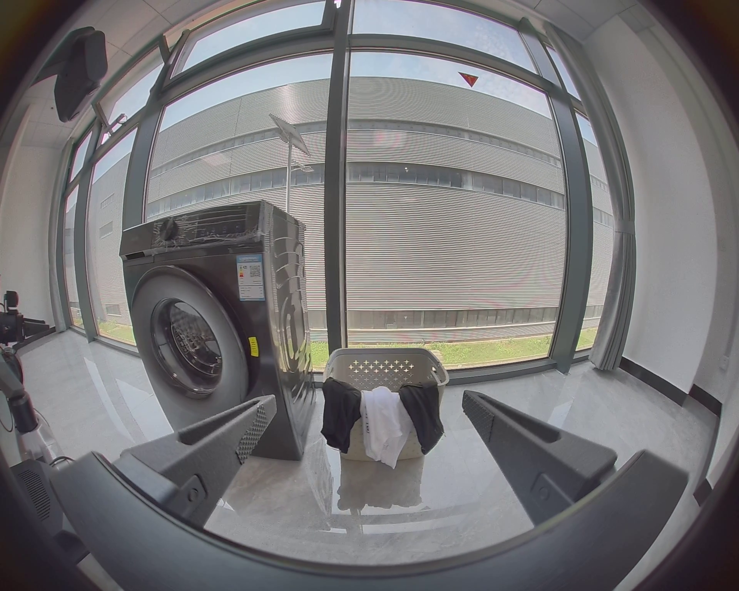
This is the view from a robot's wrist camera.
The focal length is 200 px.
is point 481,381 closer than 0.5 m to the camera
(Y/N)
N
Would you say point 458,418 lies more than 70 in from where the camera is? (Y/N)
N
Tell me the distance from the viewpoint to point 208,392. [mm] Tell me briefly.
Point 208,392 lies at roughly 488 mm from the camera.
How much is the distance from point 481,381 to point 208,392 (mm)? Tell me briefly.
The Euclidean distance from point 481,381 to point 208,392 measures 1298 mm.
